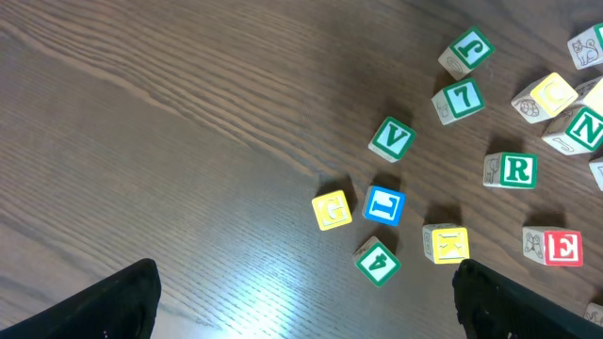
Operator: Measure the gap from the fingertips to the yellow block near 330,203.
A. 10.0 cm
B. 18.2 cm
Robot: B. 18.2 cm
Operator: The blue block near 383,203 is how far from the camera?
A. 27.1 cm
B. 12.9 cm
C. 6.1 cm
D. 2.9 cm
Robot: A. 27.1 cm
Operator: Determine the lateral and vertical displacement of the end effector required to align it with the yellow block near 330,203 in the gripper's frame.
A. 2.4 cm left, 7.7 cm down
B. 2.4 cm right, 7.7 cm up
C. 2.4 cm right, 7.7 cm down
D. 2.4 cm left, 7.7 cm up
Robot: C. 2.4 cm right, 7.7 cm down
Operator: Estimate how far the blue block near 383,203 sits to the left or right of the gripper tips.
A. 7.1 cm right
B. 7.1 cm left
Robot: A. 7.1 cm right
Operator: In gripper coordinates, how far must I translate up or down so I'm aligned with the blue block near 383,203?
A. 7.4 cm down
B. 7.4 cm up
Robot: A. 7.4 cm down
